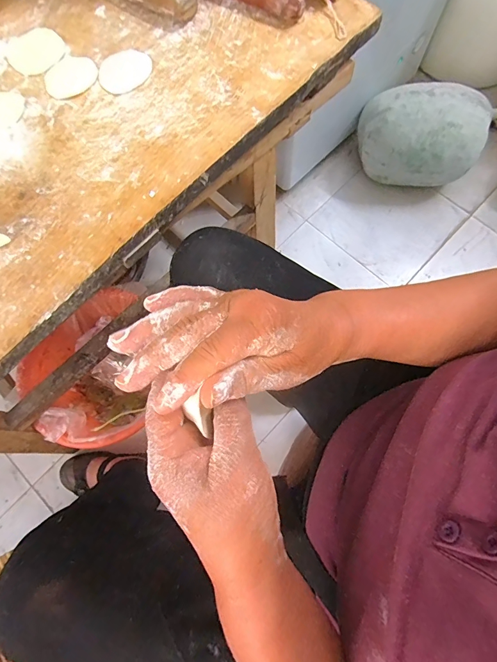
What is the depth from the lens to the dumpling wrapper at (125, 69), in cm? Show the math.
Edge pixels: (98, 71), (152, 71)
Real span across the view: about 6.8 cm
Span in the image = 152 - 98 = 54 px
Focal length: about 370 px
Distance from the camera = focal length * real span / span in the image = 370 * 6.8 / 54 = 46.6 cm
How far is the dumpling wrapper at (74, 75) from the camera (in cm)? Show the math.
Edge pixels: (44, 77), (97, 77)
Real span across the view: about 6.7 cm
Span in the image = 97 - 44 = 53 px
Distance from the camera = focal length * real span / span in the image = 370 * 6.7 / 53 = 46.8 cm
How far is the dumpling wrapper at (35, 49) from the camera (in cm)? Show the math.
Edge pixels: (5, 50), (66, 50)
Real span across the view: about 7.9 cm
Span in the image = 66 - 5 = 61 px
Distance from the camera = focal length * real span / span in the image = 370 * 7.9 / 61 = 47.9 cm
